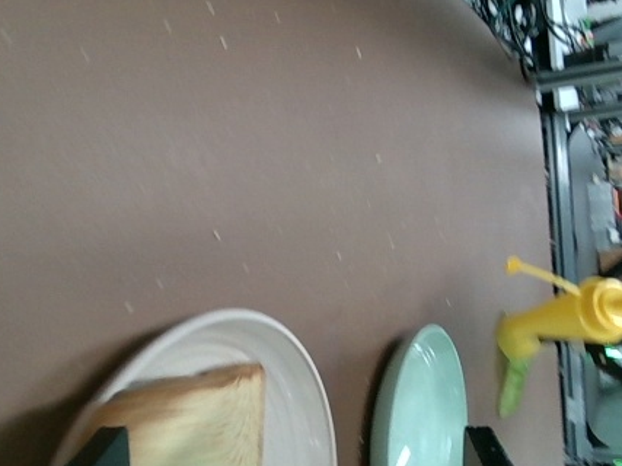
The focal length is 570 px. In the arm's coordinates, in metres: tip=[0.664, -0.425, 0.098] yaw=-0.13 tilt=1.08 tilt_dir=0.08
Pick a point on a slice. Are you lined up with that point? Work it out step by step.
Slice: pixel (194, 425)
Where the gripper would land, going straight down: (102, 409)
Gap right in the picture ≈ 0.024 m
Gap up in the picture ≈ -0.009 m
Picture right, in the arm's axes = (cos(yaw), sin(yaw)) = (cos(-0.13), sin(-0.13)) = (0.992, -0.130)
Picture up, in the arm's axes = (-sin(yaw), cos(yaw)) = (0.130, 0.992)
Move = gap right × picture right + gap up × picture up = 0.024 × (0.992, -0.130) + (-0.009) × (0.130, 0.992) = (0.023, -0.012) m
New position = tip + move = (0.664, -0.425) + (0.023, -0.012) = (0.687, -0.437) m
Distance to move = √(0.023² + (-0.012)²) = 0.026 m
Lined up (within 0.02 m)? 0.026 ≥ 0.02, so no
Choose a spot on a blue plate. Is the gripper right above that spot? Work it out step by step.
Blue plate: pixel (421, 408)
Where the gripper would land, going straight down: (102, 409)
Gap right in the picture ≈ 0.367 m
Gap up in the picture ≈ -0.074 m
Picture right, in the arm's axes = (cos(yaw), sin(yaw)) = (cos(-0.13), sin(-0.13)) = (0.992, -0.130)
Picture up, in the arm's axes = (-sin(yaw), cos(yaw)) = (0.130, 0.992)
Move = gap right × picture right + gap up × picture up = 0.367 × (0.992, -0.130) + (-0.074) × (0.130, 0.992) = (0.354, -0.121) m
New position = tip + move = (0.664, -0.425) + (0.354, -0.121) = (1.018, -0.546) m
Distance to move = √(0.354² + (-0.121)²) = 0.374 m
Lined up (within 0.02 m)? 0.374 ≥ 0.02, so no
